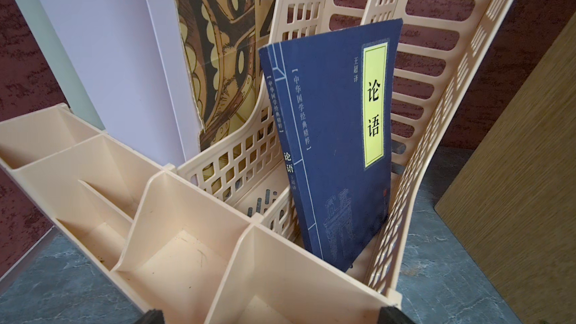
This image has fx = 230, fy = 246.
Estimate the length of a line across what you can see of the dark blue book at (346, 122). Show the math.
Actual size ≈ 18.1 cm
Opposite edges: (329, 32), (370, 239)
Size in the image = √((370 - 329)² + (239 - 32)²) = 211 px
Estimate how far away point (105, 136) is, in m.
0.19
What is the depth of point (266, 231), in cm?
12.9
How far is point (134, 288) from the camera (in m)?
0.15
